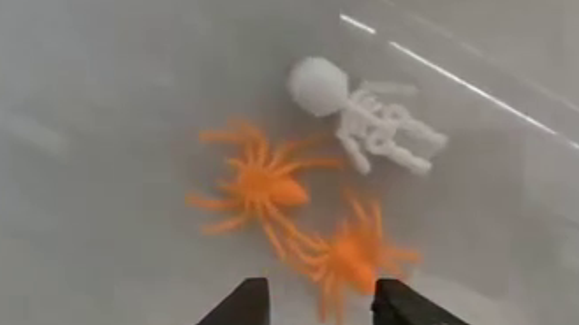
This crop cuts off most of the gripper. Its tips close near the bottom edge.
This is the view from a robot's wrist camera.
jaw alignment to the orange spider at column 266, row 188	0.5 inches left, then 0.6 inches up
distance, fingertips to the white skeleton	1.7 inches
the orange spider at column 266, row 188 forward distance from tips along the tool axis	1.0 inches
